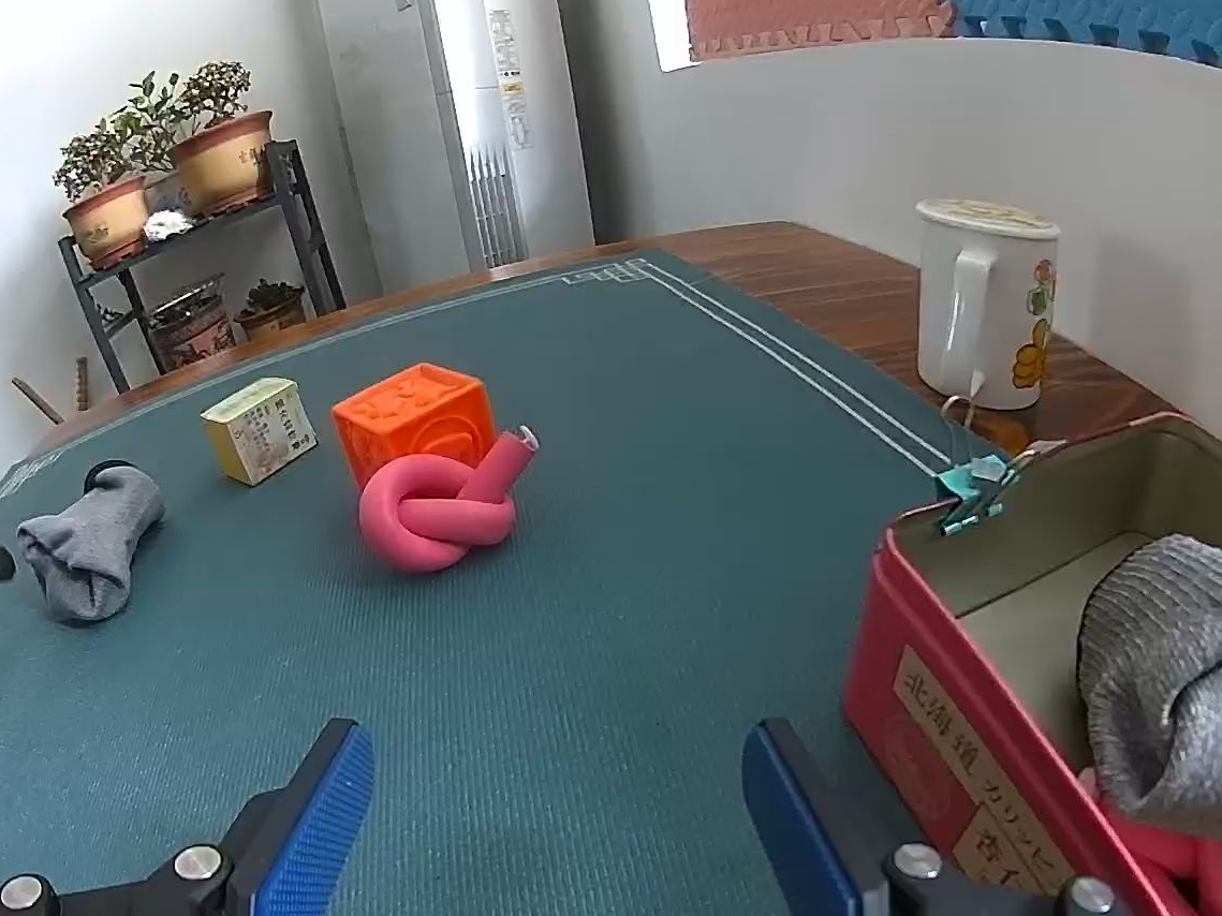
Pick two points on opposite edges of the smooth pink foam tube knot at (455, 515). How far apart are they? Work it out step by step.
Actual size ≈ 4.1 cm
Opposite edges: (441, 456), (465, 553)
Apparent size = √((465 - 441)² + (553 - 456)²) = 100 px
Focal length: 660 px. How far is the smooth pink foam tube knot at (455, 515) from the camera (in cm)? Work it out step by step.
Depth = focal length · actual size / apparent size = 660 · 4.1 / 100 = 27.1 cm
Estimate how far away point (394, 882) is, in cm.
15.9
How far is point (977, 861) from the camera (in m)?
0.115
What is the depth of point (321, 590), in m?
0.268
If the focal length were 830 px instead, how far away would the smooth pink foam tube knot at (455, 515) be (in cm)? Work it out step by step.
Depth = focal length · actual size / apparent size = 830 · 4.1 / 100 = 34.0 cm
